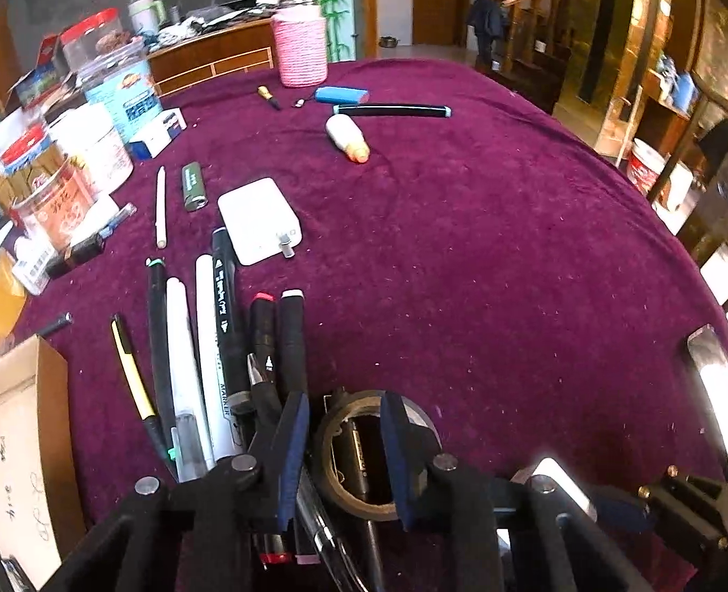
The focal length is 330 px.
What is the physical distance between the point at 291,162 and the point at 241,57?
0.934m

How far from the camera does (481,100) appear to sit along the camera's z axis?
417mm

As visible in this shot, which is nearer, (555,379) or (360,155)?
(555,379)

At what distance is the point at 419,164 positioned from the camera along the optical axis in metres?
0.291

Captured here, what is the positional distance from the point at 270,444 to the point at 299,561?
70 millimetres

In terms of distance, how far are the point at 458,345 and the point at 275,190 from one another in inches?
6.47

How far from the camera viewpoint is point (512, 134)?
349 mm

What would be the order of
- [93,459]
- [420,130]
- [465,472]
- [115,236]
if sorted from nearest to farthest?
[465,472] → [93,459] → [115,236] → [420,130]

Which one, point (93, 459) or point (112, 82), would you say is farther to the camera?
point (112, 82)

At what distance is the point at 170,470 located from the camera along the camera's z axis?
12.8 centimetres

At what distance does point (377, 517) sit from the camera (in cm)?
10.5

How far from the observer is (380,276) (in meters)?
0.209

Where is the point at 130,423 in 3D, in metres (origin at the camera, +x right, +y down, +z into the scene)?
(-0.137, 0.074, 0.145)

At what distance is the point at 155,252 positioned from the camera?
0.741 feet

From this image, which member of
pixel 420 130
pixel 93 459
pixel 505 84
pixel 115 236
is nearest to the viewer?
pixel 93 459

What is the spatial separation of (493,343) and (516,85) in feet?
9.970

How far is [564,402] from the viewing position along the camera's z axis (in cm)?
15.6

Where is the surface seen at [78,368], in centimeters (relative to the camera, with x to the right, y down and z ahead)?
(-20.4, 4.9, 16.2)

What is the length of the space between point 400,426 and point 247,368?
0.278 feet

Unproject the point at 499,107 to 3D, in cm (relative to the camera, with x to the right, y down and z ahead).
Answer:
(20.7, -28.5, 40.3)

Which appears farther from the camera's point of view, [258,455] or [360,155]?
[360,155]

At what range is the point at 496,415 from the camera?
15.5 centimetres

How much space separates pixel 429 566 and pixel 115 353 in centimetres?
22.8
